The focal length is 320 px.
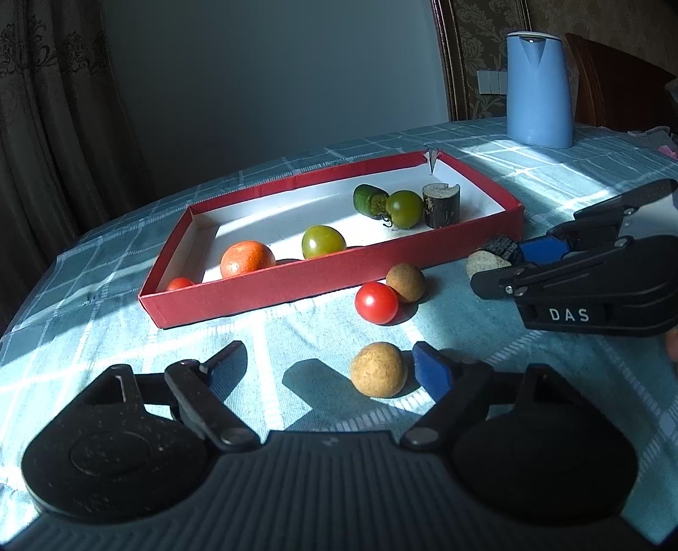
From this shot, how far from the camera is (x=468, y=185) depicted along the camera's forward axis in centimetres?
31.0

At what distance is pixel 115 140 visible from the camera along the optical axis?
3.134ft

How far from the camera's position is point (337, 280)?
223mm

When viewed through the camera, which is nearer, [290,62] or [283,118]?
[290,62]

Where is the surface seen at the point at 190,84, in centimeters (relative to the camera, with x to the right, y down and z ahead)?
(-52.5, -69.4, 95.4)

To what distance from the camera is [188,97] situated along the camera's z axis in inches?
38.59

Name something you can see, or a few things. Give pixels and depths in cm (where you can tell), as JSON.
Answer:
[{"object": "upright dark stub", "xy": [441, 204], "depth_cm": 26.0}, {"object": "brown round fruit", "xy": [406, 283], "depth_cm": 19.4}, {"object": "tan round fruit", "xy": [378, 370], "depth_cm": 14.1}, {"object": "small red tomato", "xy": [180, 283]}, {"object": "blue jug", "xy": [538, 91], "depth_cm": 42.2}, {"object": "yellow-green tomato", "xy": [323, 242], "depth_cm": 23.6}]

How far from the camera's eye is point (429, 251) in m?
0.222

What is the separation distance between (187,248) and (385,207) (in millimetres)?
215

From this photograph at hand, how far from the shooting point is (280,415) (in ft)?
0.499

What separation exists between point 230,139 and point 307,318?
1083 millimetres

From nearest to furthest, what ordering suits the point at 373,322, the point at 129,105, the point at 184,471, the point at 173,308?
the point at 184,471, the point at 373,322, the point at 173,308, the point at 129,105

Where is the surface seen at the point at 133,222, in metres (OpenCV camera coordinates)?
(-0.332, -0.078, 0.454)

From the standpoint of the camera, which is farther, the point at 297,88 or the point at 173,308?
the point at 297,88

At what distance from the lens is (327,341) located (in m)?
0.193

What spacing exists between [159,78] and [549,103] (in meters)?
1.254

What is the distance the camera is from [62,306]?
0.287 m

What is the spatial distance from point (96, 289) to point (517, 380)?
1.328ft
